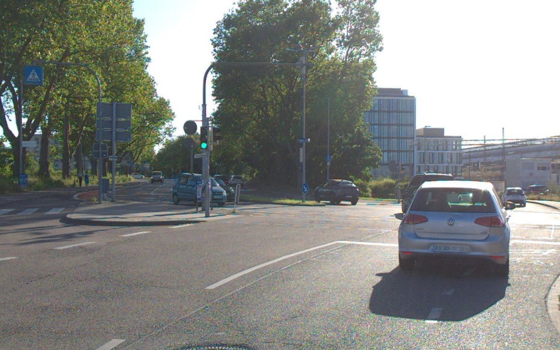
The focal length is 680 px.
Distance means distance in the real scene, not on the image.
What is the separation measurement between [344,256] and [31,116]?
47.3 m

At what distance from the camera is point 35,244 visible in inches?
574

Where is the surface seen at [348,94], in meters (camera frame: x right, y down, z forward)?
(7.11, -7.91, 70.51)

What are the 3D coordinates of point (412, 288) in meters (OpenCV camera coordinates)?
(1.79, 1.47, 9.32)

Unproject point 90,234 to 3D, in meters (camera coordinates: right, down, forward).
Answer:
(-4.73, 1.42, 16.93)

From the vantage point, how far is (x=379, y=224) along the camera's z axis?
21.7 m

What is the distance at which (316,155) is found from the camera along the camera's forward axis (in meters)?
70.7

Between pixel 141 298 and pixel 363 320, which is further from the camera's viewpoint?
pixel 141 298

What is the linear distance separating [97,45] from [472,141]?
3435 centimetres

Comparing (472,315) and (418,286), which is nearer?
(472,315)

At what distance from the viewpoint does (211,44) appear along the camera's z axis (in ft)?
209

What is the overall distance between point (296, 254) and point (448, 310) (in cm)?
530

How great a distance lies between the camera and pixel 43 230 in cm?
1822

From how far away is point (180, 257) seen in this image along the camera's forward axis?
12287 mm

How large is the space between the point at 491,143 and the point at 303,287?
57.4m

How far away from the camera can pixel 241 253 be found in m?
13.1

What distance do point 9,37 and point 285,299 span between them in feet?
110

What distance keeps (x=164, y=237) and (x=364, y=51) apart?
52.6m

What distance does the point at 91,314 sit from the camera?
7.24m

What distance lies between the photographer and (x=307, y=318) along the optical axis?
7.23m

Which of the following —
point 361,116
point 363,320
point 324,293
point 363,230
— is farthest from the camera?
point 361,116

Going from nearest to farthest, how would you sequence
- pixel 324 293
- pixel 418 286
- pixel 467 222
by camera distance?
pixel 324 293 < pixel 418 286 < pixel 467 222

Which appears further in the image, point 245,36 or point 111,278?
point 245,36
